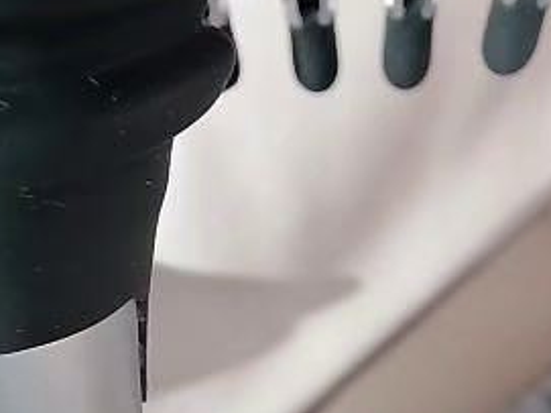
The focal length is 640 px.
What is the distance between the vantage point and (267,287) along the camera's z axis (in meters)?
0.330

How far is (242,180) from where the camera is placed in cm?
29.6

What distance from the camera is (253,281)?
325 millimetres

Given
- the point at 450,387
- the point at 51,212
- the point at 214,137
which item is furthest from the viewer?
the point at 450,387

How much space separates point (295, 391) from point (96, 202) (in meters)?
0.342

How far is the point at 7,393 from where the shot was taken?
6.6cm

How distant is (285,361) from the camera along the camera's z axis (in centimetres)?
36.8

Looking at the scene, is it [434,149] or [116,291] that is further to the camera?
[434,149]

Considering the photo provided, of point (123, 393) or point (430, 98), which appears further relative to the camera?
point (430, 98)

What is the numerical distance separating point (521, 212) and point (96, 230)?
1.132ft

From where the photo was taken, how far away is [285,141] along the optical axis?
29.4 centimetres

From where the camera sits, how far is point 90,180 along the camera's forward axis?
0.058 m

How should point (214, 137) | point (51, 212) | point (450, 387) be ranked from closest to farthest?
point (51, 212)
point (214, 137)
point (450, 387)

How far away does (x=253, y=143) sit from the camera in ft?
0.958

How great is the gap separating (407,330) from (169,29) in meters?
0.358

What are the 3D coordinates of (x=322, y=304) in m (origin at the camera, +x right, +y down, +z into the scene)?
(0.027, 0.054, 0.354)

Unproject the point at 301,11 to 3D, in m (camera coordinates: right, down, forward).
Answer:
(0.007, -0.047, 0.158)

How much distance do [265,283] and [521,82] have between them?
0.163 meters

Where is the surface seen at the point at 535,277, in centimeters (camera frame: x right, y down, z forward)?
(16.0, 4.3, 38.2)

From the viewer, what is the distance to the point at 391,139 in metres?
0.309

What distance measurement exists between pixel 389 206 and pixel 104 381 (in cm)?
27.4

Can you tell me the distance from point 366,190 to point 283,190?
0.150 ft
